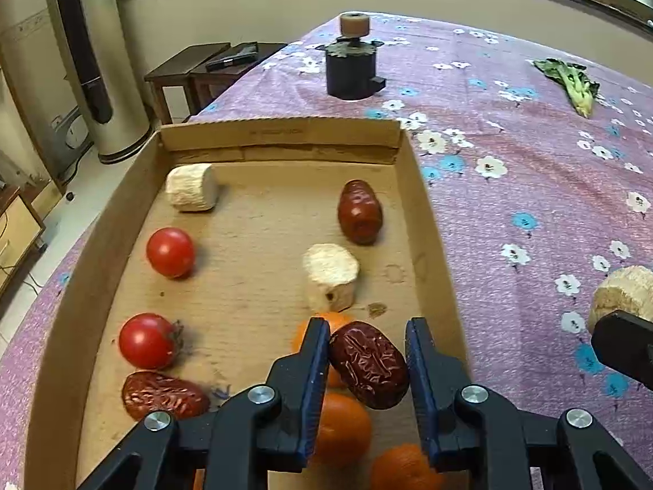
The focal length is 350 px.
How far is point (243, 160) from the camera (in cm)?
27.5
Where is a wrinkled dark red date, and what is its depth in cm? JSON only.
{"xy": [368, 364], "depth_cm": 10.5}
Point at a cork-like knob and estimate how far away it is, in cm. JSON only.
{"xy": [355, 26], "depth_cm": 32.2}
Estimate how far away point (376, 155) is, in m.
0.278
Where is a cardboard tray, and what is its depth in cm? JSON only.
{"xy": [282, 137], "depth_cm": 26.2}
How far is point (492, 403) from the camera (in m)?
0.073
